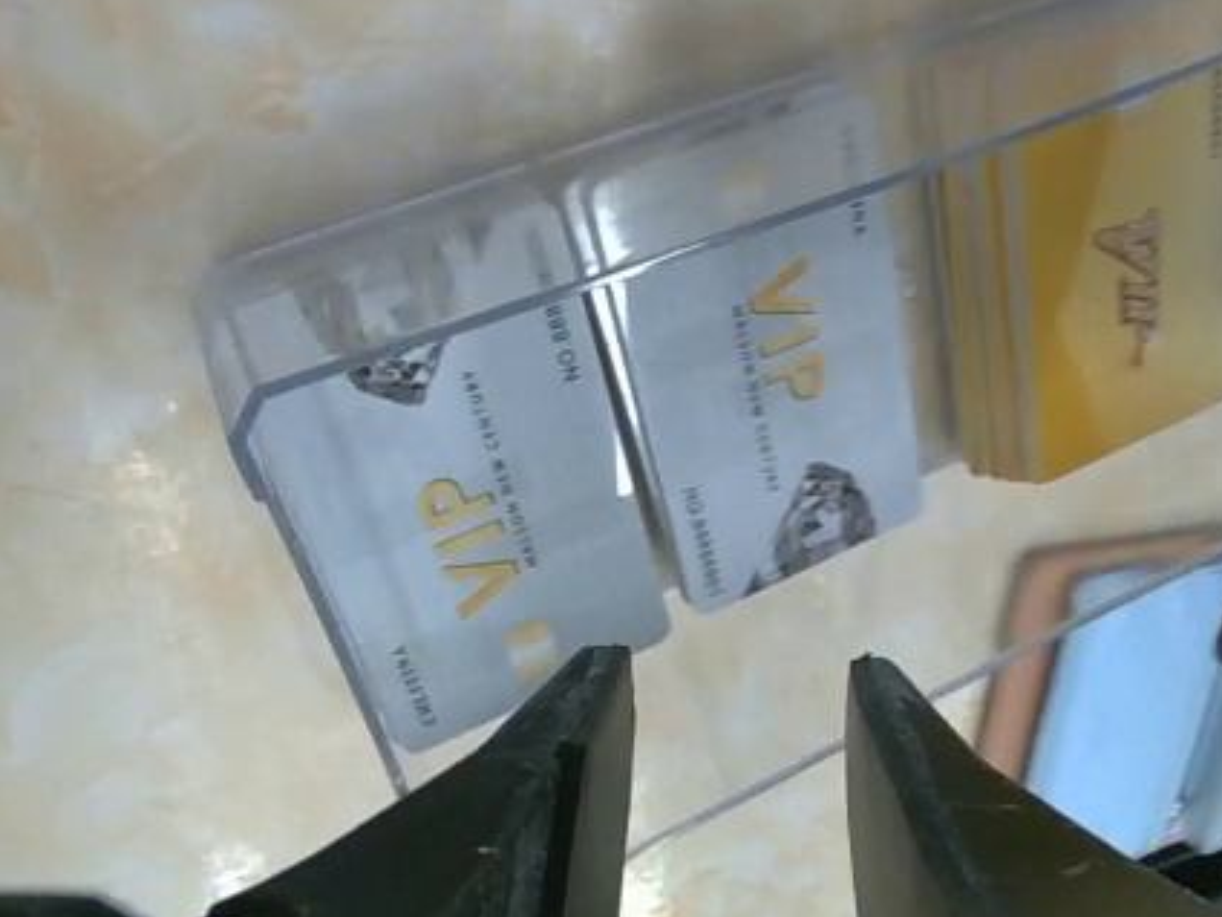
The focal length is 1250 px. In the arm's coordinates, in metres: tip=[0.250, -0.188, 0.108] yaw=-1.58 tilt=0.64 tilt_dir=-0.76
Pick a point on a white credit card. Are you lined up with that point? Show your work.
White credit card: pixel (442, 457)
Going straight down, the gripper lands at: (525, 481)
Offset right in the picture ≈ -0.014 m
Offset up in the picture ≈ 0.007 m
Picture right, in the arm's axes = (cos(yaw), sin(yaw)) = (cos(-1.58), sin(-1.58)) = (-0.009, -1.000)
Picture up, in the arm's axes = (-sin(yaw), cos(yaw)) = (1.000, -0.009)
Move = offset right * picture right + offset up * picture up = -0.014 * (-0.009, -1.000) + 0.007 * (1.000, -0.009) = (0.007, 0.014) m
Goal = tip + move = (0.250, -0.188) + (0.007, 0.014) = (0.257, -0.174) m
Length of the move = sqrt(0.007^2 + 0.014^2) = 0.016 m
Lined up (within 0.02 m)? 0.016 < 0.02, so yes
